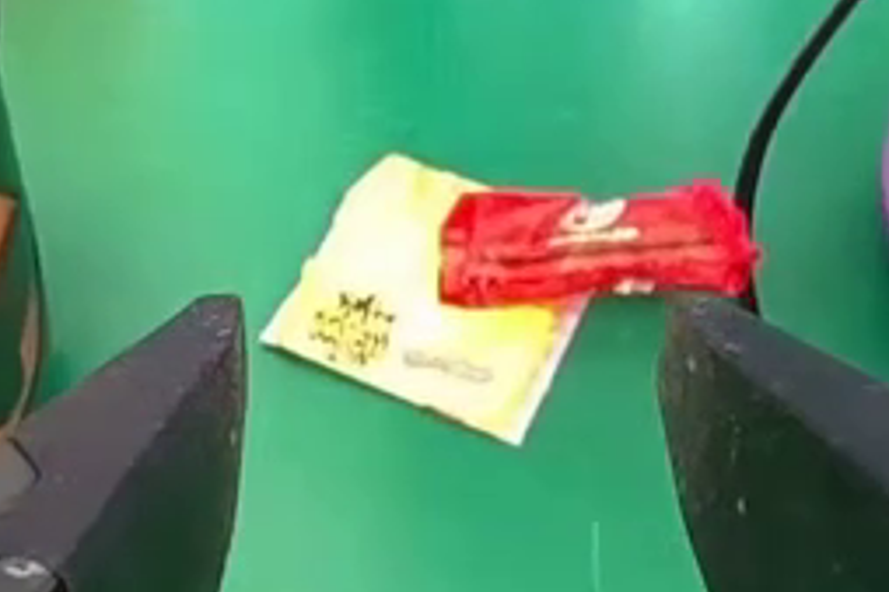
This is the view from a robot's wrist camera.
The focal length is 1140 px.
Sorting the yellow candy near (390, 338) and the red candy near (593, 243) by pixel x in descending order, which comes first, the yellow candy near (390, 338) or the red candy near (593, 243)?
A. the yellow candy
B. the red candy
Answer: B. the red candy
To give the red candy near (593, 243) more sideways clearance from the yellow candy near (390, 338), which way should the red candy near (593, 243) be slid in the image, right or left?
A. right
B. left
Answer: A. right
